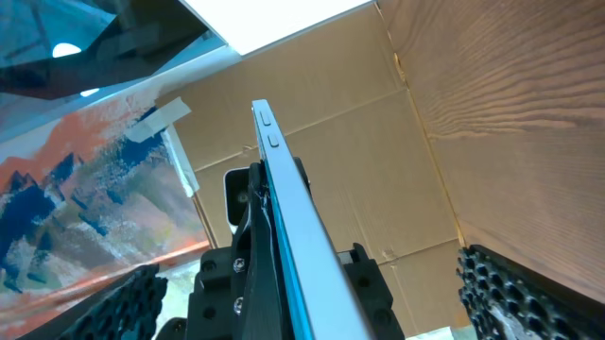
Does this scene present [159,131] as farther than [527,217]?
Yes

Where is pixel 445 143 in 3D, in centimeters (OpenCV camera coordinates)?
(29.3, -5.2, 61.4)

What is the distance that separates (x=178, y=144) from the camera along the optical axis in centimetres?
71.3

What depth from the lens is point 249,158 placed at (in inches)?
28.22

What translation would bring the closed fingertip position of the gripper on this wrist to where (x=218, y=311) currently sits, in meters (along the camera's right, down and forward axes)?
(-0.040, 0.035, 0.055)

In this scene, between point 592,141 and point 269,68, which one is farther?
point 269,68

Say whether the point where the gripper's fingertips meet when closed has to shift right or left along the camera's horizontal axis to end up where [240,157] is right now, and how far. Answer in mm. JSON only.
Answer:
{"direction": "left", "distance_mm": 137}

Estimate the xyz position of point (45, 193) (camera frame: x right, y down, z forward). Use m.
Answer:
(-0.618, 0.059, 0.738)

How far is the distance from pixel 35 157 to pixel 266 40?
615 millimetres

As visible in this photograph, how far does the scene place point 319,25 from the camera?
2.275ft

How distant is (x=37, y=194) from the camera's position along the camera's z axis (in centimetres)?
74.0

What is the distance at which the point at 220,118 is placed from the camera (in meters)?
0.71

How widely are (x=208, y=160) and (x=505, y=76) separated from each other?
1.928 feet

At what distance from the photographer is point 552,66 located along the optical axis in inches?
10.82

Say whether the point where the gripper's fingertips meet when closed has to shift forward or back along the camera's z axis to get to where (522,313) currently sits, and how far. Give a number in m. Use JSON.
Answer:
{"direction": "back", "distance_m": 0.026}

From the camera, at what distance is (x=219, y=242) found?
73.6cm

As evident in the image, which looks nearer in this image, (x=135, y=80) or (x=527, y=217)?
(x=527, y=217)

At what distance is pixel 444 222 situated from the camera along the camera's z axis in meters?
0.73

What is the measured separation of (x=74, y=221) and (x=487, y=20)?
91.8 cm

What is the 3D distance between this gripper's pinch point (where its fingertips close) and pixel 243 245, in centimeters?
5.7

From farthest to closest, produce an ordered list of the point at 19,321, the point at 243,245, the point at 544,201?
the point at 19,321
the point at 544,201
the point at 243,245

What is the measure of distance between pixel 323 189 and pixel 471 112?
1.202ft

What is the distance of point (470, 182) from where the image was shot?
56.0cm

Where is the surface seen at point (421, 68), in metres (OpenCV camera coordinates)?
(0.236, -0.195, 0.593)

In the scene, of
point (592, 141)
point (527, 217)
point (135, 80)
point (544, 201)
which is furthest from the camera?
point (135, 80)

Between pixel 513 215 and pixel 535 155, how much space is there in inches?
5.53

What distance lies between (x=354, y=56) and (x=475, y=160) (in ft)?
1.15
